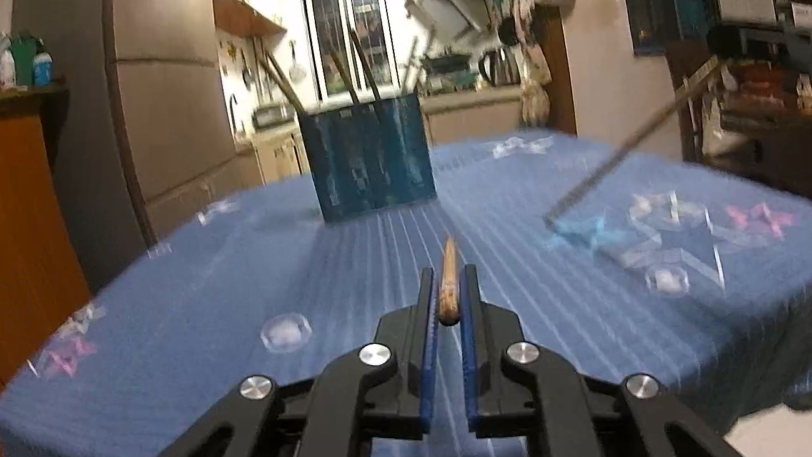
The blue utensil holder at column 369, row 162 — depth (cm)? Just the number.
44
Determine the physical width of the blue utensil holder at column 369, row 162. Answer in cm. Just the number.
15
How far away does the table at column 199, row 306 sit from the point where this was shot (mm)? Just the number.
280
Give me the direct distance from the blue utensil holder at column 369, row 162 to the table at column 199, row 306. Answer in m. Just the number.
0.25
